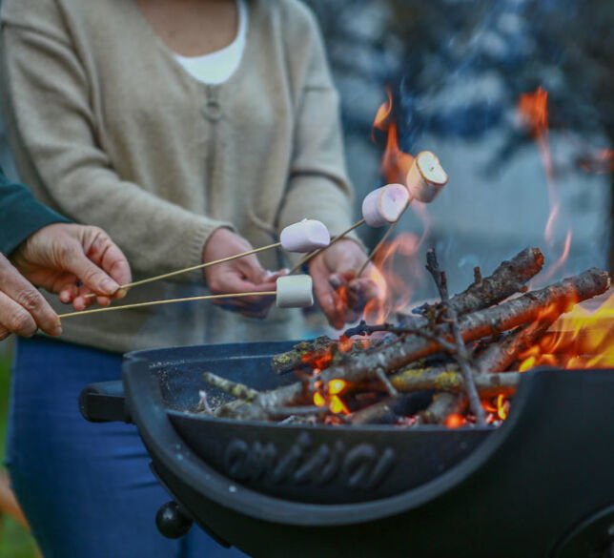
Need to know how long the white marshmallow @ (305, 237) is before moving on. 0.044 m.
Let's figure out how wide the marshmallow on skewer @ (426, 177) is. 0.036 m.
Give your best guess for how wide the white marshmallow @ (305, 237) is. 0.029 m.
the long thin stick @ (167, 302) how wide 0.003 m.
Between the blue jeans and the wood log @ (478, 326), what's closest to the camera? The wood log.
